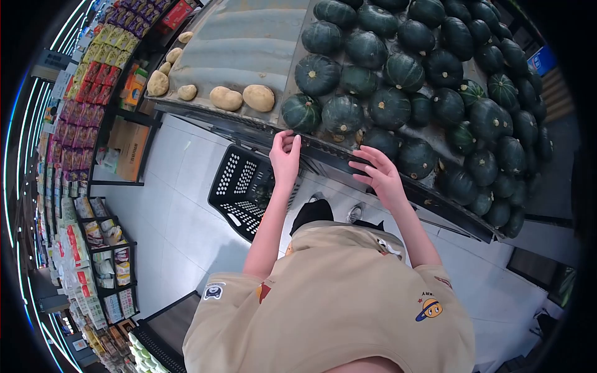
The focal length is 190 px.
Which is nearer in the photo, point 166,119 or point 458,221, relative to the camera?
point 458,221

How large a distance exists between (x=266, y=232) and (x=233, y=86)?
46.0cm

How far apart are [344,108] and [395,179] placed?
0.564 ft

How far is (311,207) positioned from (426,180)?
0.525m

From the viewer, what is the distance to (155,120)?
195.5 centimetres

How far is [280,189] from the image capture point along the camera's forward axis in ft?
1.259

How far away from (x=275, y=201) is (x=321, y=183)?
1069 mm

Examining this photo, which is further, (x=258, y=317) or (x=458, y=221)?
(x=458, y=221)

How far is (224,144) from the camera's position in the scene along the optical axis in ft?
5.569

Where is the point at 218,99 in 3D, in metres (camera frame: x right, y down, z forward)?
(-0.229, -0.280, 0.481)

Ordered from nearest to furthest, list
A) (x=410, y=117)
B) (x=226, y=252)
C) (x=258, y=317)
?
(x=258, y=317) < (x=410, y=117) < (x=226, y=252)

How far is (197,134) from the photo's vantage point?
1.734 metres

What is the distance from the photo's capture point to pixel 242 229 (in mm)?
906

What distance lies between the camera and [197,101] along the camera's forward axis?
1.888ft

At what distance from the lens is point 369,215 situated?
132.1cm

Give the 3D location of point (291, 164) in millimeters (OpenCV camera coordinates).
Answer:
(-9, -60, 381)

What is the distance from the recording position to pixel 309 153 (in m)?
0.530

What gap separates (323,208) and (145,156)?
249.5 centimetres

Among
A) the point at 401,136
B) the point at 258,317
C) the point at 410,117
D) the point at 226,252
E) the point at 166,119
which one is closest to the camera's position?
the point at 258,317

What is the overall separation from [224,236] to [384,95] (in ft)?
5.438

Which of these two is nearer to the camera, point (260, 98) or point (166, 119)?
point (260, 98)

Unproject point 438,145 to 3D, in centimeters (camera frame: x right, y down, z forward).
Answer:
(35.8, -12.2, 36.9)

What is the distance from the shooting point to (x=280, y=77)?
1.480 feet
